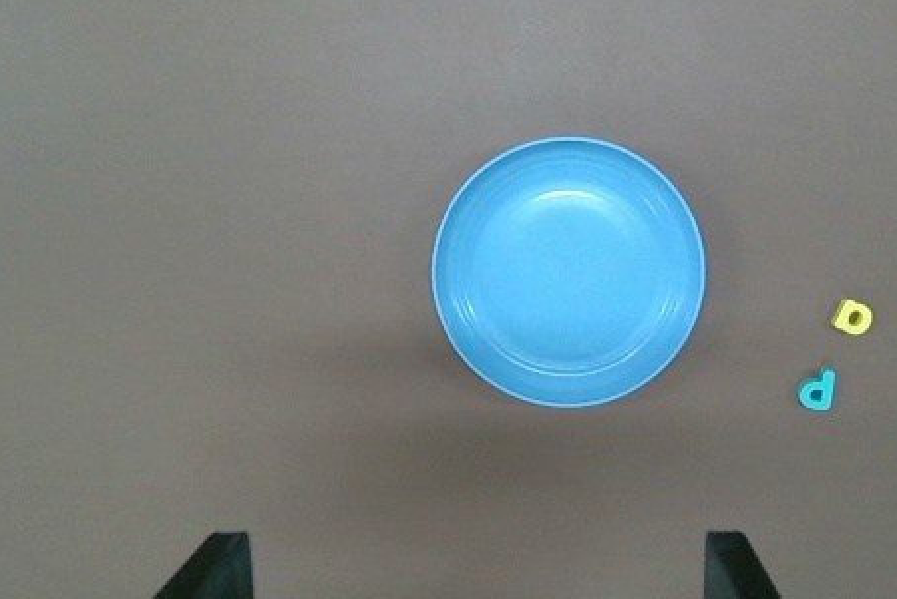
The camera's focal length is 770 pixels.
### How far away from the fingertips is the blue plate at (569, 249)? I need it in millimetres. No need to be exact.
approximately 415mm

